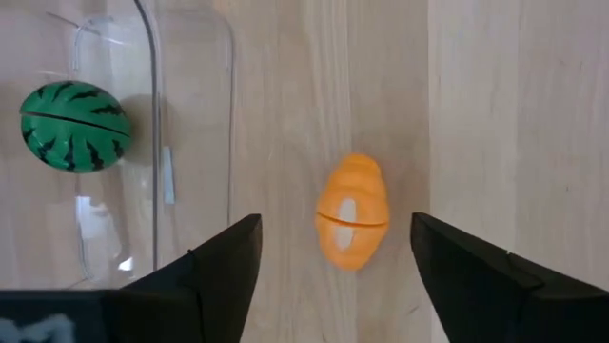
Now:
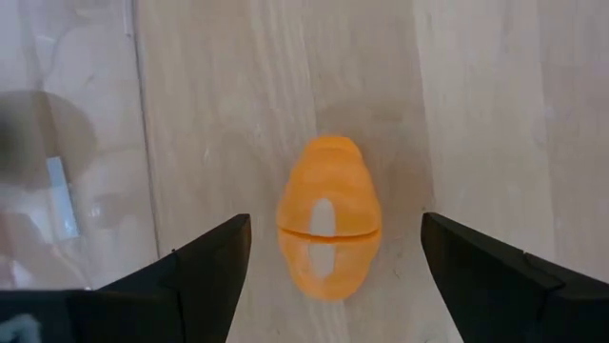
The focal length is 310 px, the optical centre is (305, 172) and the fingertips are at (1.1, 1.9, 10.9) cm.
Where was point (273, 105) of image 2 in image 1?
[322, 128]
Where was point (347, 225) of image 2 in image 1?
[363, 216]
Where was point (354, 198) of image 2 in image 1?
[371, 199]
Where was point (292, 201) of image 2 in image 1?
[328, 195]
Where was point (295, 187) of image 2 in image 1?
[330, 186]
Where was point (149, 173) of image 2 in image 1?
[229, 164]
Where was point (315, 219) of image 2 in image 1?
[342, 210]
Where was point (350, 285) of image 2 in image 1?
[360, 259]
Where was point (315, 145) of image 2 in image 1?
[348, 160]
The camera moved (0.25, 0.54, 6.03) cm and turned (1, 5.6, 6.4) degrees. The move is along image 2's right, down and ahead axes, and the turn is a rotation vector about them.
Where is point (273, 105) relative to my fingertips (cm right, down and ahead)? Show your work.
Match in image 1: (322, 128)
Lens distortion: small
Corrected for the turn = (322, 128) rotated by (-1, -5.6, -6.4) degrees = (287, 134)
Parallax in y = 134 - 105 = 29 px
Pixels from centre = 134 - 172 = -38 px
Depth = (focal length * move down - pixels from centre * move ahead) / parallax = (310 * 0.54 - (-38) * 6.03) / 29 = (167.4 - (-229.14)) / 29 = 396.54 / 29 = 13.7 cm
Right of the camera = (x - centre x) * depth / focal length = (273 - 305) * 13.7 / 310 = -1.4 cm
Down from the camera = (y - centre y) * depth / focal length = (105 - 172) * 13.7 / 310 = -3.0 cm
From the fingertips = (right, down, depth) - fingertips = (-1.4, -3.0, 13.7) - (1.1, 1.9, 10.9) = (-2.5, -4.9, 2.8) cm
Would the fingertips close on that exact spot? no
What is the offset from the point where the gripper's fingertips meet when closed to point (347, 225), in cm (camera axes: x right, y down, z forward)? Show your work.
Match in image 1: (363, 216)
Lens distortion: small
Corrected for the turn = (363, 216) rotated by (-1, -5.6, -6.4) degrees = (337, 216)
Parallax in x = 337 - 347 = -10 px
Pixels from centre = 337 - 305 = 32 px
Depth = (focal length * move right - pixels from centre * move ahead) / parallax = (310 * 0.25 - 32 * 6.03) / (-10) = (77.5 - 192.96) / (-10) = -115.46 / (-10) = 11.5 cm
Right of the camera = (x - centre x) * depth / focal length = (347 - 305) * 11.5 / 310 = 1.6 cm
Down from the camera = (y - centre y) * depth / focal length = (225 - 172) * 11.5 / 310 = 2.0 cm
From the fingertips = (right, down, depth) - fingertips = (1.6, 2.0, 11.5) - (1.1, 1.9, 10.9) = (0.5, 0.1, 0.6) cm
Would the fingertips close on that exact spot? maybe
